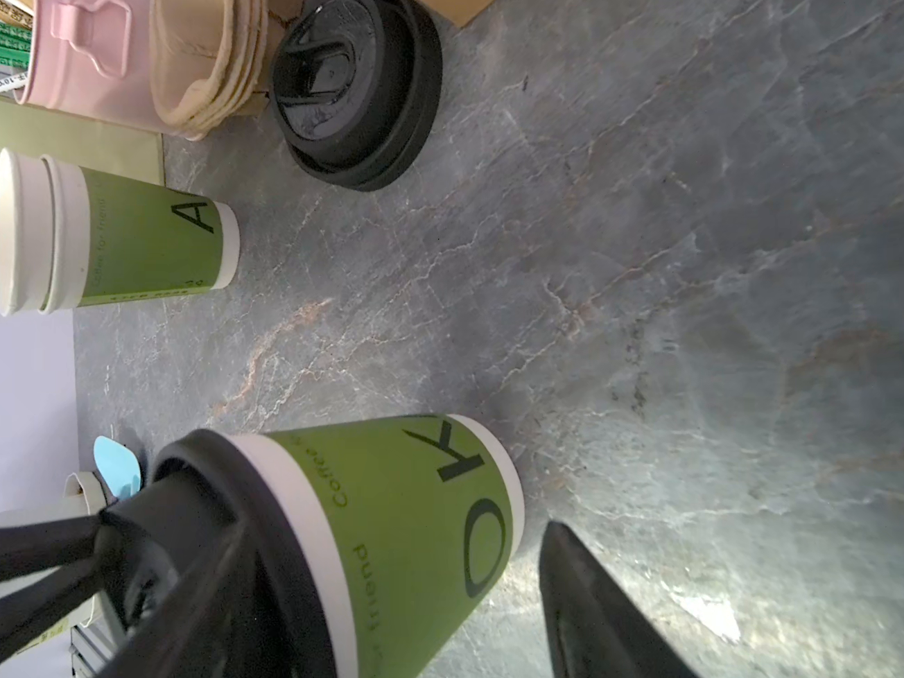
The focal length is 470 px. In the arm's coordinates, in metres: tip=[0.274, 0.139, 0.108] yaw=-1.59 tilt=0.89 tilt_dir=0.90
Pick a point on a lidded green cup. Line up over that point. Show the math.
Lidded green cup: at (408, 532)
Spot straight below the gripper: (585, 441)
Gap right in the picture ≈ -0.019 m
Gap up in the picture ≈ -0.011 m
Picture right, in the arm's axes = (cos(yaw), sin(yaw)) = (cos(-1.59), sin(-1.59)) = (-0.019, -1.000)
Picture up, in the arm's axes = (-sin(yaw), cos(yaw)) = (1.000, -0.019)
Move = gap right × picture right + gap up × picture up = -0.019 × (-0.019, -1.000) + (-0.011) × (1.000, -0.019) = (-0.011, 0.019) m
New position = tip + move = (0.274, 0.139) + (-0.011, 0.019) = (0.263, 0.158) m
Length of the move = √((-0.011)² + 0.019²) = 0.022 m
Lined up before the move (within 0.02 m)? 0.022 ≥ 0.02, so no
